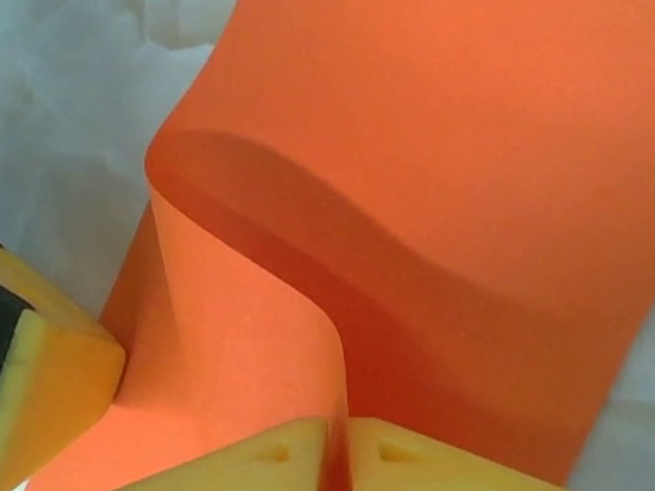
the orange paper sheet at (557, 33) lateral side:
right
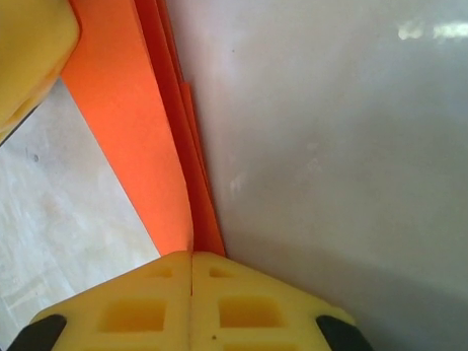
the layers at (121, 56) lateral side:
left
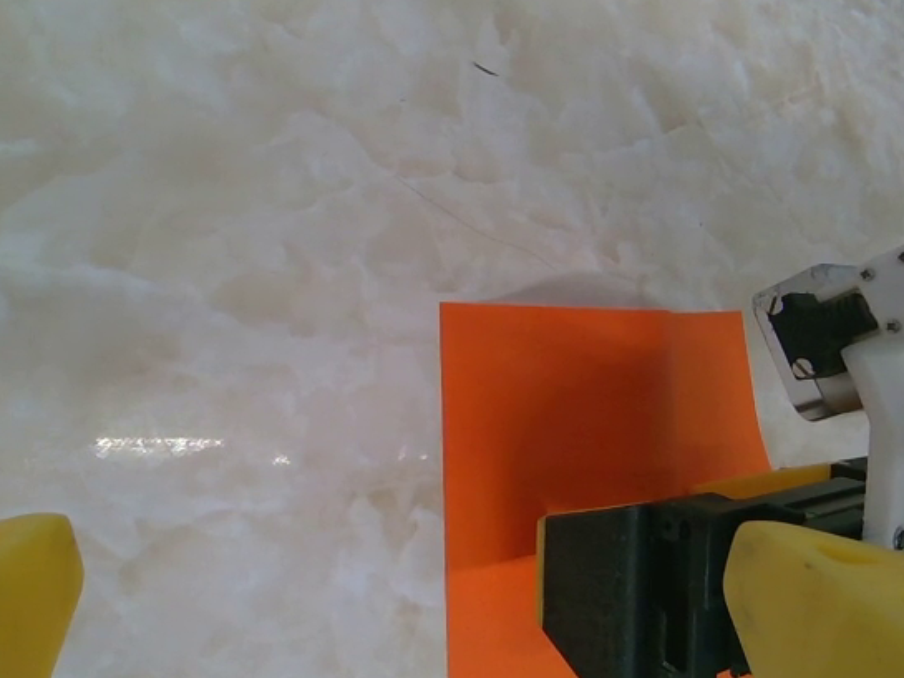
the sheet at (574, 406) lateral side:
right
